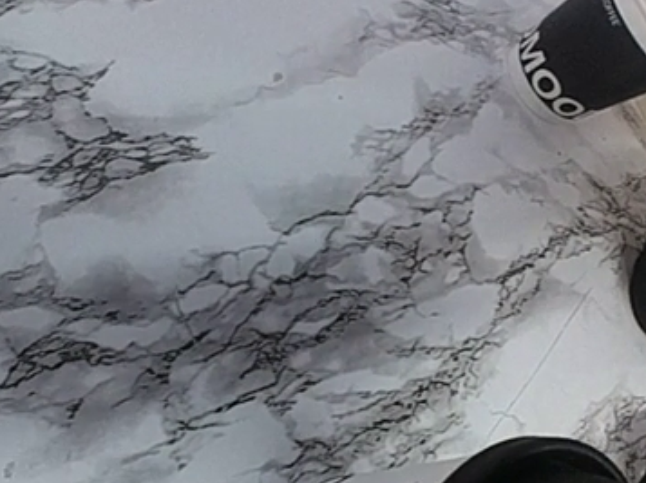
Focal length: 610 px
1. Need depth of point (639, 284) from the camera.
355 millimeters
2. is point (489, 28) behind point (437, 433) depth-wise
Return a boolean.
True
3. Given 100 millimeters, is point (346, 444) nearer the camera than that? Return a boolean.
False
4. Compute the depth of point (339, 243) in camera coordinates.
269 millimeters
5. Point (346, 444) from point (402, 447), distance?
28 millimeters
6. So how far is point (339, 243) from point (437, 433)?
97 millimeters
7. Distance between point (639, 284) and point (362, 248) please
203 millimeters
